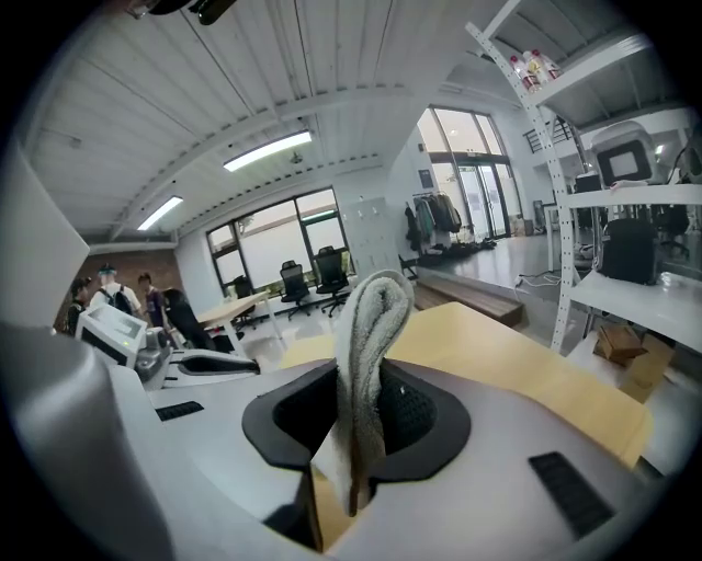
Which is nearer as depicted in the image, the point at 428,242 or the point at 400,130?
the point at 400,130

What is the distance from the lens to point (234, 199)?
308.2cm

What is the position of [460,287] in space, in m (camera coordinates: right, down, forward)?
(1.305, 0.113, 1.965)

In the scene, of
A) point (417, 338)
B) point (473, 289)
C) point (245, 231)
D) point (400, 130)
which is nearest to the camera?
point (417, 338)

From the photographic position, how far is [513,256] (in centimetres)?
215.5

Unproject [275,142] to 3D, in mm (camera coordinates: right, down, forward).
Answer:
(-1014, -1644, 1534)

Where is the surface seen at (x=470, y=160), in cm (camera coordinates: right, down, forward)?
(306.9, -331.3, 351.7)

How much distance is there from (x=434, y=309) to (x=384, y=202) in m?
2.890

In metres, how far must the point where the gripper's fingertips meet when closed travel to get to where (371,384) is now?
0.028

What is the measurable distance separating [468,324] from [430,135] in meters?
5.121

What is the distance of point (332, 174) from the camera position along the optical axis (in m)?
3.222

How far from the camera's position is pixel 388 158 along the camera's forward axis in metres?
3.028

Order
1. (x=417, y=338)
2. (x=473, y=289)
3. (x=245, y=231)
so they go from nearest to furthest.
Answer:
1. (x=417, y=338)
2. (x=473, y=289)
3. (x=245, y=231)

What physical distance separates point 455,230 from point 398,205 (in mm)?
1351

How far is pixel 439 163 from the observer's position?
138.22 inches

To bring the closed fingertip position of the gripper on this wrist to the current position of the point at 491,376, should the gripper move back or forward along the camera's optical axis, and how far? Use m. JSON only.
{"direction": "forward", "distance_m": 0.115}

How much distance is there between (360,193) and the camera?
3.395 meters

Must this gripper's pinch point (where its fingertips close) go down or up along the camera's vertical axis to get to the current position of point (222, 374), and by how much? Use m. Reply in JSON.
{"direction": "down", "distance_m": 0.072}

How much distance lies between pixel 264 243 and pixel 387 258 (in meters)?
2.909

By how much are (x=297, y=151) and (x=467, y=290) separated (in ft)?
11.145

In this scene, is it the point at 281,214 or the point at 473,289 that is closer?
the point at 473,289

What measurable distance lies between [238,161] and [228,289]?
3.325 metres

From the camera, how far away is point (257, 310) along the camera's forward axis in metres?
3.355

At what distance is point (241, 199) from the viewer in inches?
122.36

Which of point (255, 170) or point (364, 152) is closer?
point (255, 170)

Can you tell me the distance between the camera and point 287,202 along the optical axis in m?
3.538

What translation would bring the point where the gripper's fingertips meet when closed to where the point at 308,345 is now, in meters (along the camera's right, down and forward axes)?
(-0.160, 0.165, 0.399)
